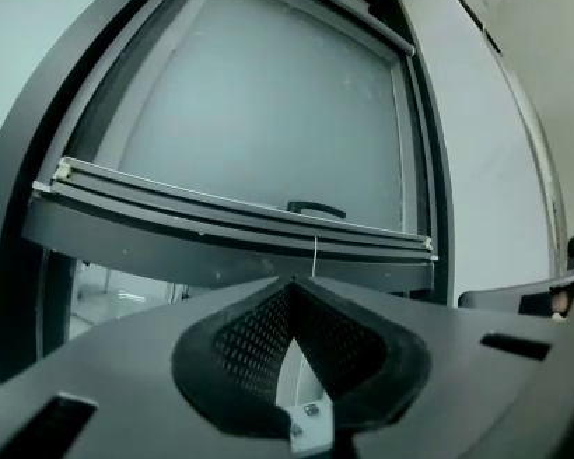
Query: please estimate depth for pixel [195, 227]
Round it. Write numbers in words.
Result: Twelve inches
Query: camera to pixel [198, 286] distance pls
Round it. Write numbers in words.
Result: Twelve inches
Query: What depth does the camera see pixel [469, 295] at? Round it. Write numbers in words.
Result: Six inches
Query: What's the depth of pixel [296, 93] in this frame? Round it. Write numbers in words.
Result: Eighteen inches
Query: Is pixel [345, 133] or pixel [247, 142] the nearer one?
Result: Pixel [247, 142]
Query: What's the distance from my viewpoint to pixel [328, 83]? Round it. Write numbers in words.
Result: Twenty inches
